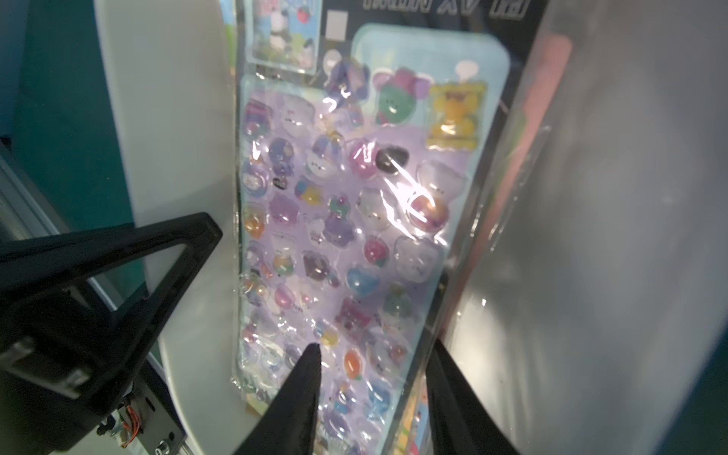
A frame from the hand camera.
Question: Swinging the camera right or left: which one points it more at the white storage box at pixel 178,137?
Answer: left

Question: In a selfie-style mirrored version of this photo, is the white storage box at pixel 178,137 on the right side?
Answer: yes

